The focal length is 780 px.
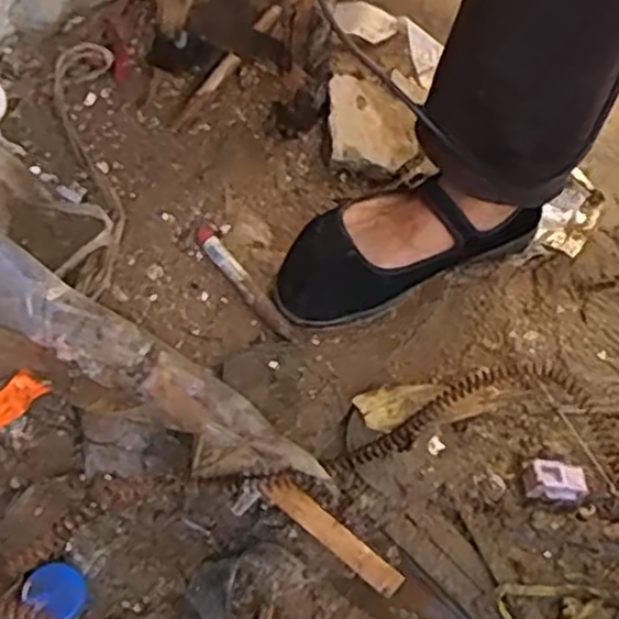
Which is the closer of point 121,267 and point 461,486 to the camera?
point 461,486

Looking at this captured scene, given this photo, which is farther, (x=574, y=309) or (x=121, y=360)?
(x=574, y=309)

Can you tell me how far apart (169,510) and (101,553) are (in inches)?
2.09

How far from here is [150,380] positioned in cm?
55.9

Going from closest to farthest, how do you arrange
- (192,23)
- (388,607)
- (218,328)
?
(388,607) → (218,328) → (192,23)

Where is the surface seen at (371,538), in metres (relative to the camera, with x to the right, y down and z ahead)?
(0.044, 0.162, 0.544)

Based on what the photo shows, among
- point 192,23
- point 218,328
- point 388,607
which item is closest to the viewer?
point 388,607

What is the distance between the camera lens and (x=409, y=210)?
0.62 m

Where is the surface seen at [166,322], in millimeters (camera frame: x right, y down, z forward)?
(-111, 11, 607)

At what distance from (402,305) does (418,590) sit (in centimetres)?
22.6

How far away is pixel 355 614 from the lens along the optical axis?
517mm

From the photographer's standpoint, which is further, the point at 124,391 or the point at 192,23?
the point at 192,23

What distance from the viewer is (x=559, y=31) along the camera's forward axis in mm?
475

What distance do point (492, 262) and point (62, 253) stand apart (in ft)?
1.14

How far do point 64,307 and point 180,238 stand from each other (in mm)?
128

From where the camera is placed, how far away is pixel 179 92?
72.6cm

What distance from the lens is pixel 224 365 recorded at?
1.924 feet

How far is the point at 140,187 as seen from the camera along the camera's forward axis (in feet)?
2.19

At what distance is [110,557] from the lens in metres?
0.52

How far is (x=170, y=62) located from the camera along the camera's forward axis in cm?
74.3

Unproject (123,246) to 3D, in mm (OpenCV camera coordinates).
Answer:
(-150, -50, 633)

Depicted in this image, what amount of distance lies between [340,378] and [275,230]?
146 mm

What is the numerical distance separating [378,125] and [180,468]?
35.9 centimetres
